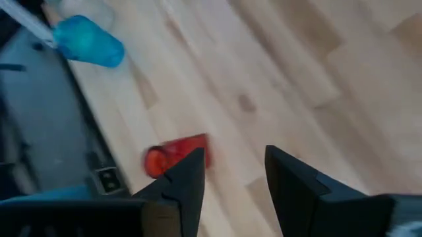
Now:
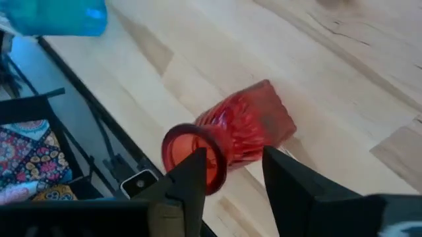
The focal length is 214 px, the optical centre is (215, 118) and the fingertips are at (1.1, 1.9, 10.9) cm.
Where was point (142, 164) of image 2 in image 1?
[108, 162]
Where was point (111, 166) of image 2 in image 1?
[88, 158]
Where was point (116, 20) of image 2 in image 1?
[127, 63]
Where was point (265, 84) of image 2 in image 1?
[201, 136]
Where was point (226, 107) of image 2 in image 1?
[178, 143]
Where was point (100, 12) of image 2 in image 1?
[118, 51]
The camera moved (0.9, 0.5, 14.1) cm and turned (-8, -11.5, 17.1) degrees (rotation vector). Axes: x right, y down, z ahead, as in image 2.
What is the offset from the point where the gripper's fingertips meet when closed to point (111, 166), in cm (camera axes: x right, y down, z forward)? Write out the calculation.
Match in image 1: (88, 158)
Lens distortion: small
Corrected for the turn = (88, 158) rotated by (8, 11.5, -17.1) degrees = (153, 152)
Disparity in x = 153 - 111 = 42 px
Pixels from centre = 153 - 215 = -62 px
Depth = (focal length * move right - pixels from centre * move ahead) / disparity = (214 * 0.9 - (-62) * 14.1) / 42 = (192.6 - (-874.2)) / 42 = 1066.8 / 42 = 25.4 cm
Right of the camera = (x - centre x) * depth / focal length = (111 - 215) * 25.4 / 214 = -12.3 cm
Down from the camera = (y - centre y) * depth / focal length = (166 - 118) * 25.4 / 214 = 5.7 cm
Offset = (right, down, depth) - fingertips = (-12.3, 5.7, 25.4) - (1.1, 1.9, 10.9) = (-13.4, 3.8, 14.5) cm
Between the fingers? no
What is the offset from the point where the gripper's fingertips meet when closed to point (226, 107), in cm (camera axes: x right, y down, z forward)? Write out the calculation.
Match in image 1: (178, 143)
Lens distortion: small
Corrected for the turn = (178, 143) rotated by (8, 11.5, -17.1) degrees = (225, 116)
Disparity in y = 116 - 107 = 9 px, too small to triangulate
Estimated depth ~ 12.7 cm
Right of the camera = (x - centre x) * depth / focal length = (226 - 215) * 12.7 / 214 = 0.7 cm
Down from the camera = (y - centre y) * depth / focal length = (107 - 118) * 12.7 / 214 = -0.7 cm
Offset = (right, down, depth) - fingertips = (0.7, -0.7, 12.7) - (1.1, 1.9, 10.9) = (-0.4, -2.6, 1.8) cm
Between the fingers? no
